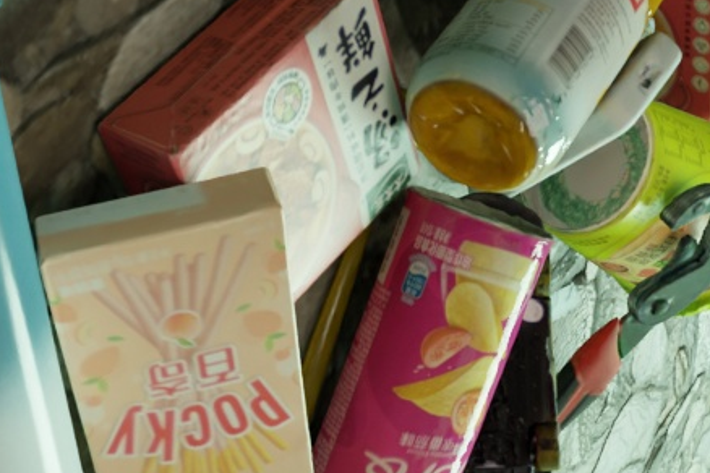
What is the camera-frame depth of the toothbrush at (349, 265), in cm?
67.4
